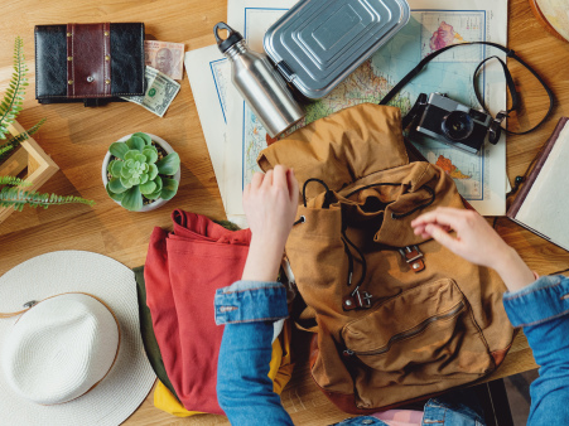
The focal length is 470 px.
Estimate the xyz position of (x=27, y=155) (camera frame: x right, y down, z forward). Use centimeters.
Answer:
(-58, -13, 108)

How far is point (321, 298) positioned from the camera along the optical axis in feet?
3.22

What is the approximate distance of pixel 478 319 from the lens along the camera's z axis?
3.29 feet

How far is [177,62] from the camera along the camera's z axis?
114 cm

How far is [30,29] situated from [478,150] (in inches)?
44.0

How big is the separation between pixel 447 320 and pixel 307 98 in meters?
0.61

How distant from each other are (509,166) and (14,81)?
1.14 metres

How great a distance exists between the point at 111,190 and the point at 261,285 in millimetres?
431

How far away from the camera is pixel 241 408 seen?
0.80m

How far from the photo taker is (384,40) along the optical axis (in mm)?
1076

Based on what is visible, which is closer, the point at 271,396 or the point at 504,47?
the point at 271,396

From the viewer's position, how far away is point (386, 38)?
3.53 feet

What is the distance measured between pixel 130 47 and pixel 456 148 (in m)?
0.82

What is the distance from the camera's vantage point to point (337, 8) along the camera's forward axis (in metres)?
1.07

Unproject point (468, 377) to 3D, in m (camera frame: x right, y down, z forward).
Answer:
(0.41, 0.36, 1.03)

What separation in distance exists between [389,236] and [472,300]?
22cm

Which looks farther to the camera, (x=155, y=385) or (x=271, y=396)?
(x=155, y=385)

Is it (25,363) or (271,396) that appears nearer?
(271,396)

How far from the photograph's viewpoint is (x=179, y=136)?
3.79 ft

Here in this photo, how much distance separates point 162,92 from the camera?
3.74 ft

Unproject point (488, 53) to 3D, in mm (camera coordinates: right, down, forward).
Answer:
(503, -392, 1148)
